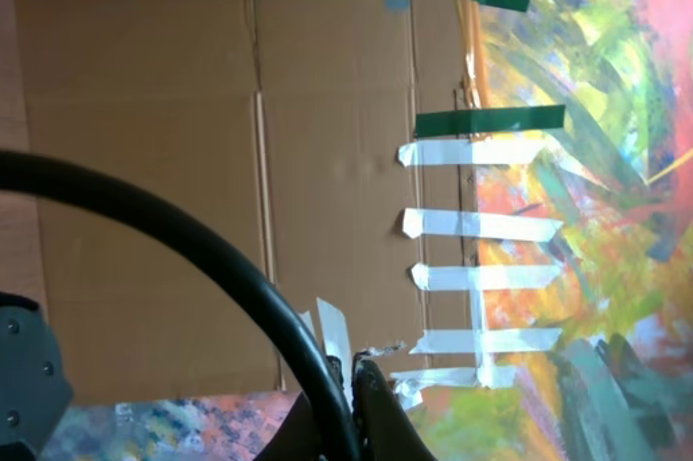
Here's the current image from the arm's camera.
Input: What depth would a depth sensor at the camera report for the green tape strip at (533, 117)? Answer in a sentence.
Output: Along the camera's viewing axis, the green tape strip at (533, 117) is 90.7 cm out.
